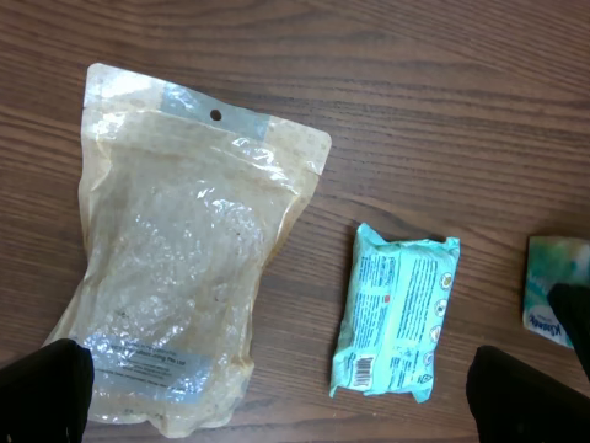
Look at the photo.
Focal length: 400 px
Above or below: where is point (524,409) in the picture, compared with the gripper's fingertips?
Below
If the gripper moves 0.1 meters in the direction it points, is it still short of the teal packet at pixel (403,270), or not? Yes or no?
Yes
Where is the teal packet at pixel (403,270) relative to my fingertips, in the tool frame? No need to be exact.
Right by 0.09 meters, down by 0.08 meters, forward by 0.16 meters
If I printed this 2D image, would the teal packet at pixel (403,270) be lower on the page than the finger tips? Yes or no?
No
